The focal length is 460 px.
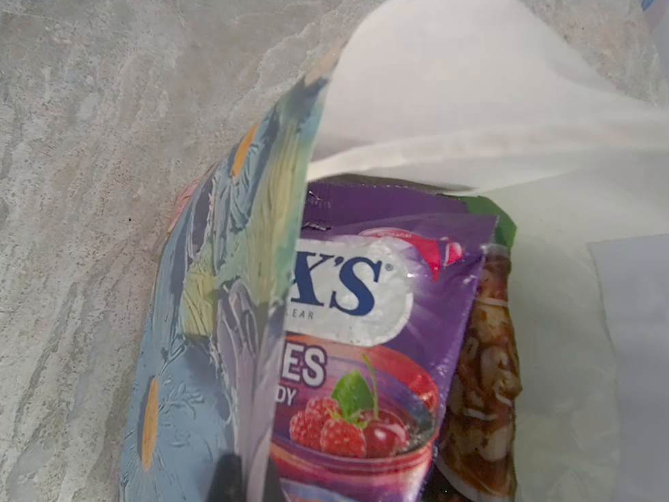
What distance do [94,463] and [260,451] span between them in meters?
0.26

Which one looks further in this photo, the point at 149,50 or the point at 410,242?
the point at 149,50

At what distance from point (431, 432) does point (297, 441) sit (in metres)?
0.04

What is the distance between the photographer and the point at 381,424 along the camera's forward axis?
14.7 centimetres

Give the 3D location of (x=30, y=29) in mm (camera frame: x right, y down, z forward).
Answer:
(-220, -150, 288)

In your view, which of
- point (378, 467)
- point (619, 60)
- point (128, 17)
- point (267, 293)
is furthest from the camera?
point (619, 60)

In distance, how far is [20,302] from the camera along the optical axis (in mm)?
268

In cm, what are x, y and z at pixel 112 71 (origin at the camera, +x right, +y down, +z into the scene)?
(-16.9, -12.8, 31.6)

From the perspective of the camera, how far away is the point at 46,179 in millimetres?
283

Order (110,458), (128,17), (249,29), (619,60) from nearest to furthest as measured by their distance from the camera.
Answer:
(110,458)
(128,17)
(249,29)
(619,60)

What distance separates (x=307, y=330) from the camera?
15.8 cm

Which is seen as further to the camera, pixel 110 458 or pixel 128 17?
pixel 128 17

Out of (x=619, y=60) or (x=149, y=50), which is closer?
(x=149, y=50)

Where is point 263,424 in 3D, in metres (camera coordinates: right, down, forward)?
(-0.013, 0.028, 0.082)

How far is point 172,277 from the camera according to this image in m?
0.16

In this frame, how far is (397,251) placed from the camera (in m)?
0.16

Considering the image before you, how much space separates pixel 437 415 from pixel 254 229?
0.285 feet

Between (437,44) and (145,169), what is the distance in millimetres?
267

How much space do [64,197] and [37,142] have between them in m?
0.04

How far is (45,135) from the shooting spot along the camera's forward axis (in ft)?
0.94

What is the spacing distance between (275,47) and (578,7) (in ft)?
1.50

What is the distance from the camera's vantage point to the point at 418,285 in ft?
0.52

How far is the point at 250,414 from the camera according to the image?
86 mm
